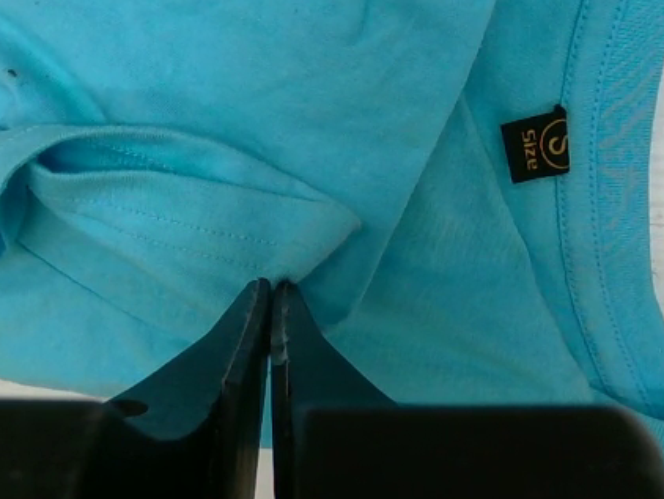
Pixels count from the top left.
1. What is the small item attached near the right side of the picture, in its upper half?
It is a black size label marked with a circled letter S.
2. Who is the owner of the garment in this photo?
The photo cannot show that.
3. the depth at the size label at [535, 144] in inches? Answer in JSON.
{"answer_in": 6.3}
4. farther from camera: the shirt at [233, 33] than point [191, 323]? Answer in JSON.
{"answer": false}
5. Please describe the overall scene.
A blue garment with visible stitching and folds lies on a pale surface and fills most of the view. The dark jaws of a gripper reach in from the bottom edge, with their tips close together at a fold of the fabric.
